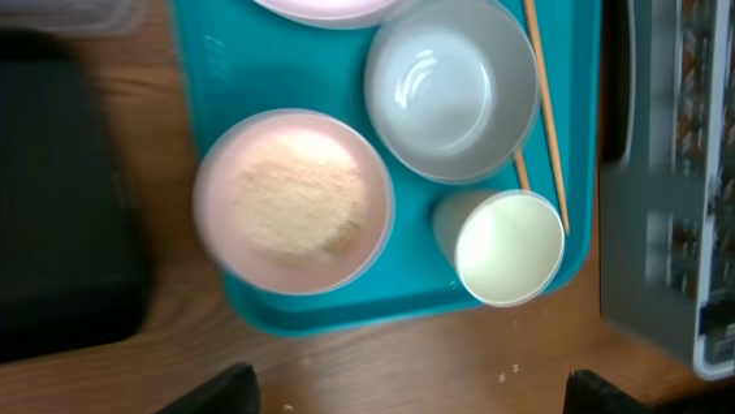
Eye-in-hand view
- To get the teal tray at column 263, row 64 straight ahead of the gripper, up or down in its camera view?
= up
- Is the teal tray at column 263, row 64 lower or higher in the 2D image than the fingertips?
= higher
